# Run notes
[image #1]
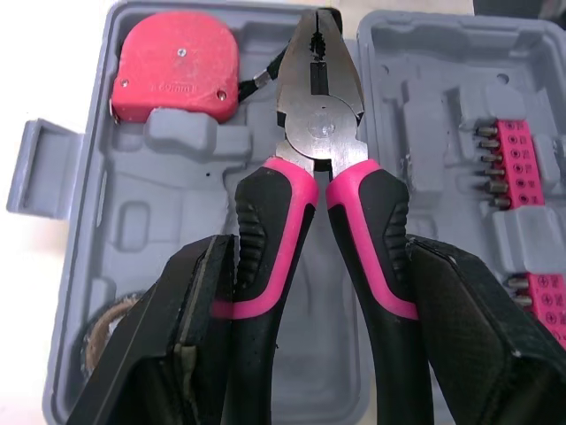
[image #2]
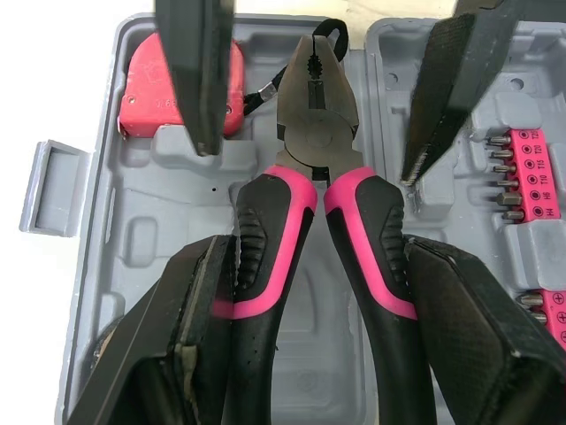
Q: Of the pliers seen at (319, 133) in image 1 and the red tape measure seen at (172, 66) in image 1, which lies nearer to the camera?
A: the pliers
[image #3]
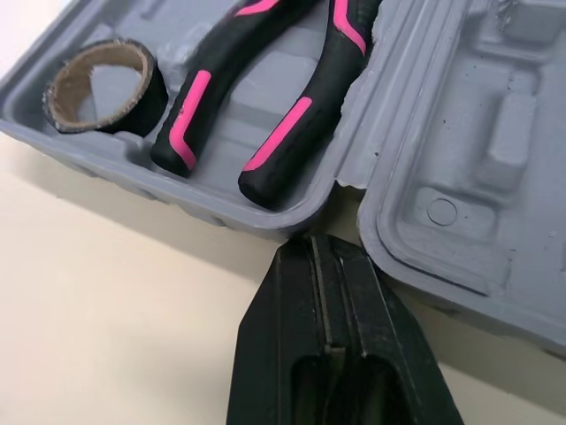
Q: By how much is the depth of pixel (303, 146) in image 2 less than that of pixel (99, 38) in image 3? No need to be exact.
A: 29 mm
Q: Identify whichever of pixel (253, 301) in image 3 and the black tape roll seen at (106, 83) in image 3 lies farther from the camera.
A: the black tape roll seen at (106, 83) in image 3
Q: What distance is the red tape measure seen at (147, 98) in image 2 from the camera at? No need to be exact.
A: 161 mm
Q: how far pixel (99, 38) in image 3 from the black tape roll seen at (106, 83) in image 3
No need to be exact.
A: 28 mm
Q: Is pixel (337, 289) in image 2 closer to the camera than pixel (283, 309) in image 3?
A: nope
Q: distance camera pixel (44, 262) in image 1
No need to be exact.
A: 159 mm
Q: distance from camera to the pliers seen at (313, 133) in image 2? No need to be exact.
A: 105 mm
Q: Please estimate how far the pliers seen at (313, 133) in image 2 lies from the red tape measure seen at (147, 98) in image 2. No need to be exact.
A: 97 mm
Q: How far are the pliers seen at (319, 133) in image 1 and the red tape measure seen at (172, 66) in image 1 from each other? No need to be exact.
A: 98 mm
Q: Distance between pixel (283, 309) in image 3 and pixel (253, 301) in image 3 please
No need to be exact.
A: 9 mm
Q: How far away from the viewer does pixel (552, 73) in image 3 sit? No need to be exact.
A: 104 mm
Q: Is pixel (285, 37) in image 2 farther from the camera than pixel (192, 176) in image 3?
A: yep
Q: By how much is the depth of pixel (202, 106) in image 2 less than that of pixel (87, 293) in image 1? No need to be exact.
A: 43 mm
